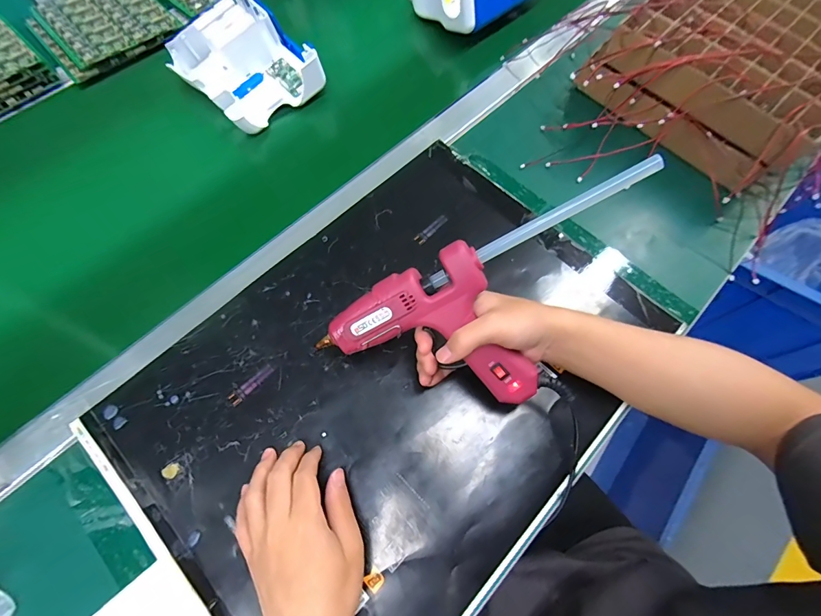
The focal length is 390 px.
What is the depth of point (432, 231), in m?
0.456
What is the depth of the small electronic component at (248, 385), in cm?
38.2
